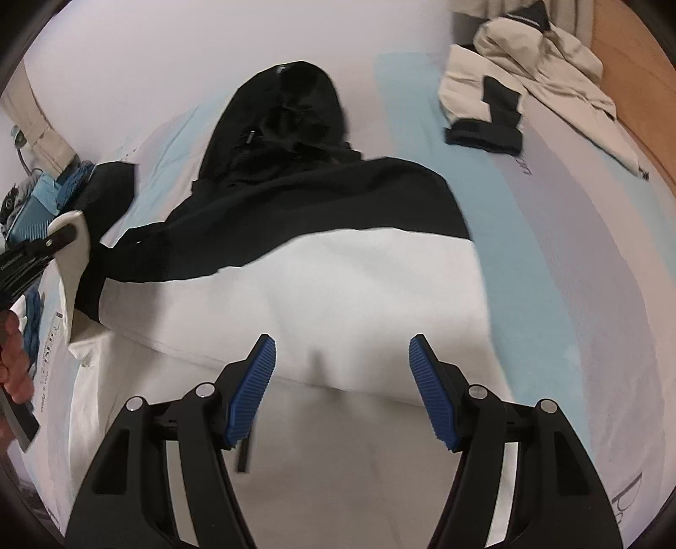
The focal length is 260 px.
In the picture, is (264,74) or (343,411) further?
(264,74)

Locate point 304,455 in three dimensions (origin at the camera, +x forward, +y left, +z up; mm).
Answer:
(153, 29, -132)

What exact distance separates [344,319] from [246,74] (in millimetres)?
789

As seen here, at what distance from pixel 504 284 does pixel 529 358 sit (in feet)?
0.25

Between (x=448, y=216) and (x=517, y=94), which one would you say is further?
(x=517, y=94)

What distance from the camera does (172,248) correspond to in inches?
11.21

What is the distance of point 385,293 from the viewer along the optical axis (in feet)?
0.62

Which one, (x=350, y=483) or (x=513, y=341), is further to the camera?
(x=513, y=341)

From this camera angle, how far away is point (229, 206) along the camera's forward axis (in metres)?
0.24

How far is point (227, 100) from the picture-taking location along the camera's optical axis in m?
0.55

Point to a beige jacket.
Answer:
[541, 55]

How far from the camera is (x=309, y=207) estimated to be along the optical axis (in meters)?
0.23

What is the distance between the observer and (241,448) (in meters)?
0.16

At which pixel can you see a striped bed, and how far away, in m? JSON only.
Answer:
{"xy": [549, 237], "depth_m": 0.227}

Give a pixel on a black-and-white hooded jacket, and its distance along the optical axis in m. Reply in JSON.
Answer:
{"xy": [338, 287], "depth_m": 0.198}

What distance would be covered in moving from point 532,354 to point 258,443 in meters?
0.23

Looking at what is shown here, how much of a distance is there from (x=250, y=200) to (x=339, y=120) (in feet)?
0.75

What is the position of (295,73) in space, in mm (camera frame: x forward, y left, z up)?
(342, 83, 348)

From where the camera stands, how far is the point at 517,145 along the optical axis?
293 millimetres

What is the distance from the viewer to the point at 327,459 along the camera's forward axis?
0.15 metres
